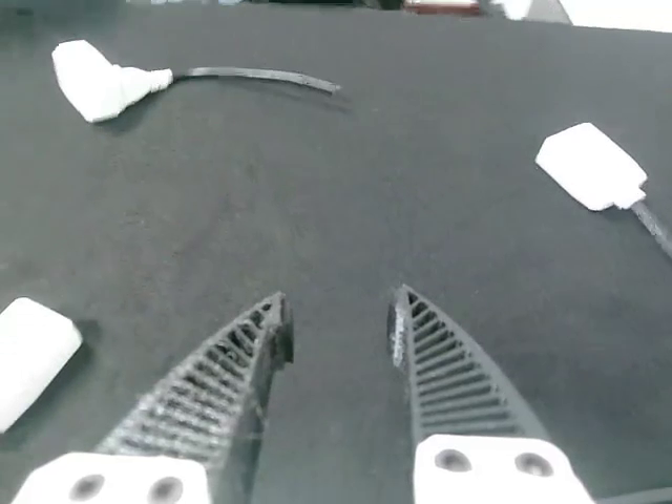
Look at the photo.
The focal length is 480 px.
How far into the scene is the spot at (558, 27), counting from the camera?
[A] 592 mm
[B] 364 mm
B
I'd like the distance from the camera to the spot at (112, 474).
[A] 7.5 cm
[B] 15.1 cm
A
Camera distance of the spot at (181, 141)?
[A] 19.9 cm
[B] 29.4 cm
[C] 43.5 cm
B
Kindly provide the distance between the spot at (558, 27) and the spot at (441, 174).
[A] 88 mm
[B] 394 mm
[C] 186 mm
C
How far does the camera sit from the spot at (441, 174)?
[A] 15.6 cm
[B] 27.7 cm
B
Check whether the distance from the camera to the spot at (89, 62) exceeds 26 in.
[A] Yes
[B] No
B
